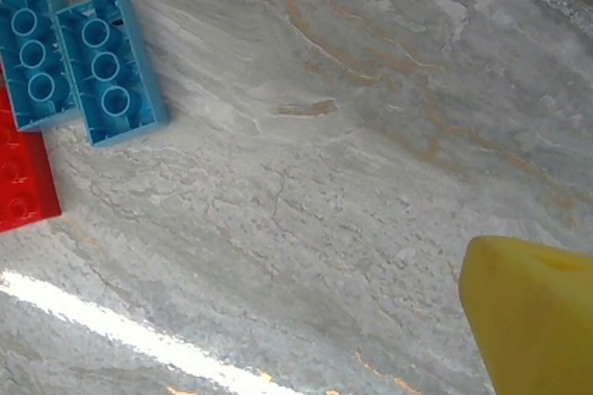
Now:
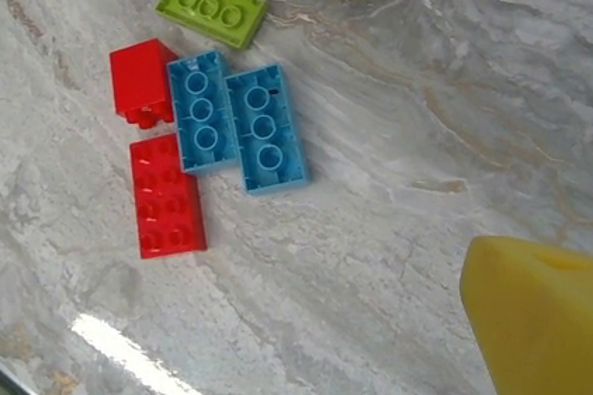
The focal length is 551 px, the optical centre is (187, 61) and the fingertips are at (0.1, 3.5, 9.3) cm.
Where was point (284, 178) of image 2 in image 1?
[135, 124]
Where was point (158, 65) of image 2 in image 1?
out of view
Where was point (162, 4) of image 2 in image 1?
out of view
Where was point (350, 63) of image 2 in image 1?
out of view
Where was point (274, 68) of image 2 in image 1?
out of view
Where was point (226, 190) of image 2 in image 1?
[77, 143]
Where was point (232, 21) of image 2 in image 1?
out of view
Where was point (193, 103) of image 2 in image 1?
[22, 47]
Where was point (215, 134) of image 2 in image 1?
[52, 81]
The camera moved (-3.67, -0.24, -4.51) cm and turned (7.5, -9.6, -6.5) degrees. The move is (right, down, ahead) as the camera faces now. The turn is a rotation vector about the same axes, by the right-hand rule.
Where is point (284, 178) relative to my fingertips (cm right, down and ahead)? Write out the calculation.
Match in image 1: (135, 124)
Lens distortion: small
Corrected for the turn = (135, 124) rotated by (-7.5, 9.6, 6.5) degrees = (216, 197)
Disparity in x = 216 − 284 = -68 px
Pixels from centre = 216 − 187 = 29 px
Depth = (focal length × move right − pixels from centre × move ahead) ÷ disparity = (551 × (-3.67) − 29 × (-4.51)) ÷ (-68) = (-2022.17 − (-130.79)) ÷ (-68) = -1891.38 ÷ (-68) = 27.8 cm
Right of the camera = (x − centre x) × depth ÷ focal length = (284 − 187) × 27.8 ÷ 551 = 4.9 cm
Down from the camera = (y − centre y) × depth ÷ focal length = (178 − 61) × 27.8 ÷ 551 = 5.9 cm
From the fingertips = (right, down, depth) − fingertips = (4.9, 5.9, 27.8) − (0.1, 3.5, 9.3) = (4.8, 2.4, 18.5) cm
Would the fingertips close on that exact spot? no
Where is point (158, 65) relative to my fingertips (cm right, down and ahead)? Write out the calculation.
Match in image 1: out of view, so can't triangulate
Depth ≈ 31.0 cm
Right of the camera = (x − centre x) × depth ÷ focal length = (158 − 187) × 31.0 ÷ 551 = -1.6 cm
Down from the camera = (y − centre y) × depth ÷ focal length = (65 − 61) × 31.0 ÷ 551 = 0.2 cm
From the fingertips = (right, down, depth) − fingertips = (-1.6, 0.2, 31.0) − (0.1, 3.5, 9.3) = (-1.7, -3.3, 21.7) cm
Would the fingertips close on that exact spot? no
